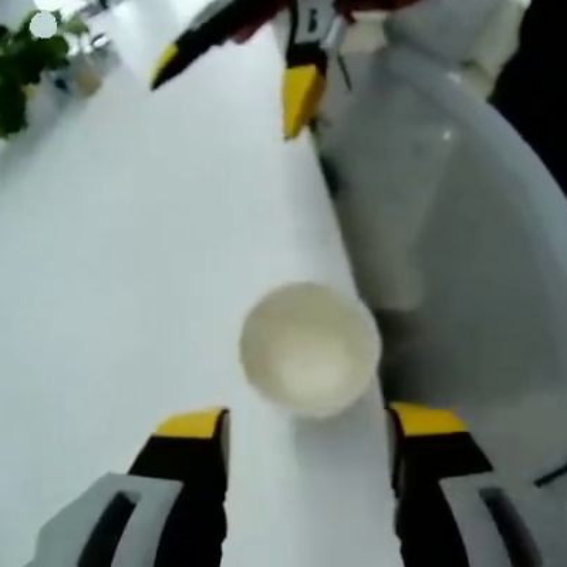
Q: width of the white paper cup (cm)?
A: 7.5
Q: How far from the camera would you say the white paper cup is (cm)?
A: 16.1
